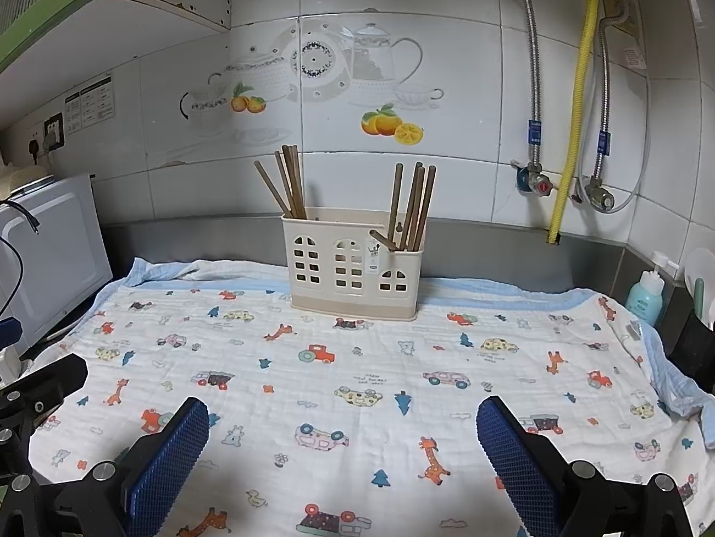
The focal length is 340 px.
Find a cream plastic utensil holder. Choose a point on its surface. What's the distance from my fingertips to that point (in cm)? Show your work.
Where the fingertips would meet: at (342, 399), depth ≈ 12.9 cm
Cream plastic utensil holder: at (342, 273), depth ≈ 46.7 cm
Ahead = object depth − fingertip depth = 46.7 − 12.9 = 33.8 cm
Right of the fingertips ≈ 0.2 cm
Down from the fingertips ≈ -8.2 cm
Total distance = √(ahead² + right² + down²) = √(33.8² + 0.2² + (-8.2)²) = 34.8 cm
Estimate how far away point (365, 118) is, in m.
0.486
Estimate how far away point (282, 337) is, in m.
0.454
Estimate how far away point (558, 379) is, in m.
0.359
